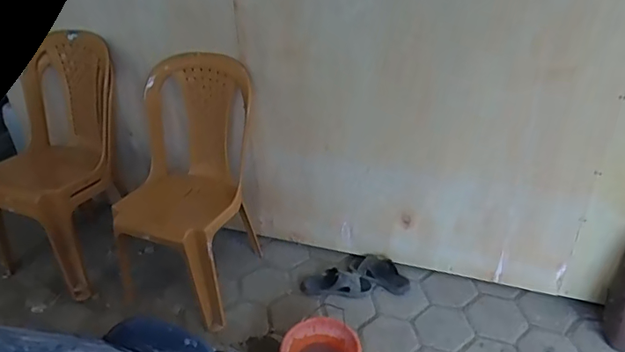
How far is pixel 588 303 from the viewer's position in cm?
173.6

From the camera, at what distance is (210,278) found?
1.648 meters

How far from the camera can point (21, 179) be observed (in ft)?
6.964

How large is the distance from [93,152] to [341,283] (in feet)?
3.617

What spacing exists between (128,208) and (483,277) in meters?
1.373

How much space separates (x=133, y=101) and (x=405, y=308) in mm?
1302

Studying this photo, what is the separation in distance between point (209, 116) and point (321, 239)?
2.248 ft

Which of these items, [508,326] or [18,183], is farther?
[18,183]

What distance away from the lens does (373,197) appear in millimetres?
1844

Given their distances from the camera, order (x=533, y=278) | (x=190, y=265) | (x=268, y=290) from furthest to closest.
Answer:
1. (x=268, y=290)
2. (x=533, y=278)
3. (x=190, y=265)

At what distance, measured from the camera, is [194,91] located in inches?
69.66

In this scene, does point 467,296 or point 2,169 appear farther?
point 2,169

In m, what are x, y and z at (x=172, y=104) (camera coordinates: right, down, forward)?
(-0.518, -0.265, 1.814)

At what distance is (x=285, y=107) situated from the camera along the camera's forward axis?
174.2 centimetres

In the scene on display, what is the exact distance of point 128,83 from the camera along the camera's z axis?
6.144 ft

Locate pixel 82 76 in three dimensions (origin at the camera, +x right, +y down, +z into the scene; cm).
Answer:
(-86.3, -37.5, 184.2)

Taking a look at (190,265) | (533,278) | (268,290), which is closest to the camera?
(190,265)

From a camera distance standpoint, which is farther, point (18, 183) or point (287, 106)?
point (18, 183)

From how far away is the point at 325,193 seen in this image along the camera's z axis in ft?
6.265

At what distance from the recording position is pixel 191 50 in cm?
174.0

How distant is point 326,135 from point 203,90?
0.468 metres

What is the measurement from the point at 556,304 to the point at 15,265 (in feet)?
6.767

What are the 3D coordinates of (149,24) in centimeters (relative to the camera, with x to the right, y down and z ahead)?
(-56.9, -52.9, 171.1)
